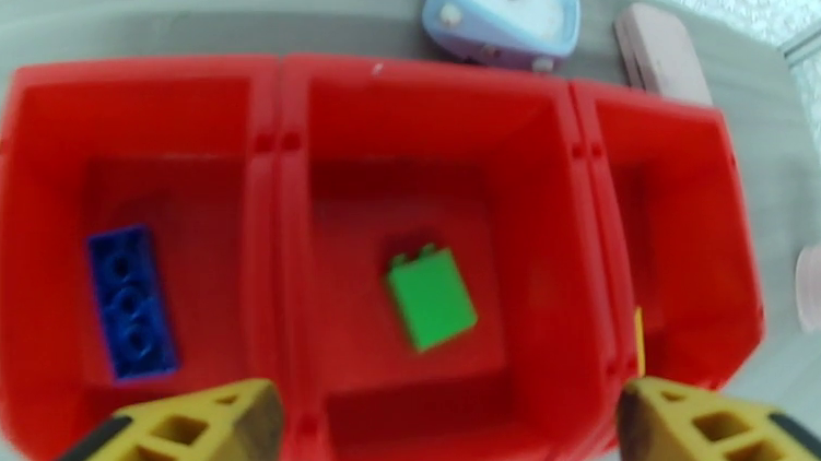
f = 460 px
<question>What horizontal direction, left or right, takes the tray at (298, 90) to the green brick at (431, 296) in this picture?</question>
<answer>Right.</answer>
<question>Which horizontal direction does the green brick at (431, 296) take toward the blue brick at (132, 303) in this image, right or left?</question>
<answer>Left.</answer>
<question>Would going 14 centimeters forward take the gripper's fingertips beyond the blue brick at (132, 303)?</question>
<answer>Yes.</answer>
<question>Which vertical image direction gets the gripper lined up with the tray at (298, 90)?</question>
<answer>Up.</answer>
